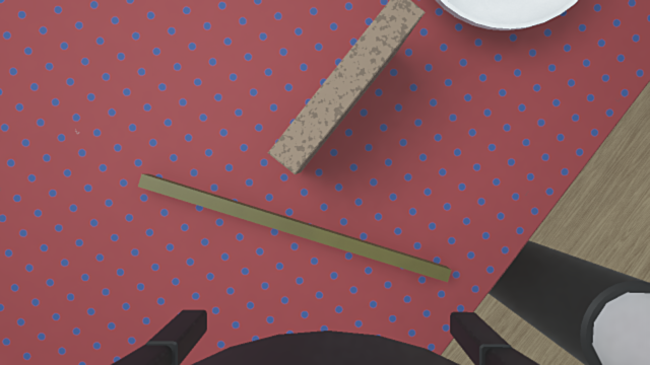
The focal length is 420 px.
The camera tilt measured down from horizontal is 88°.
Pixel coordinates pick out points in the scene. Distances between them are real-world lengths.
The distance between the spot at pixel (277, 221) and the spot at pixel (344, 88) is 134 mm.
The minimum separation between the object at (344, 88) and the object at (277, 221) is 39 mm.
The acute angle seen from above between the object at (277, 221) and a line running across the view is 17°.
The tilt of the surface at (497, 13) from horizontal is 37°.
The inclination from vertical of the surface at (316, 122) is 90°.
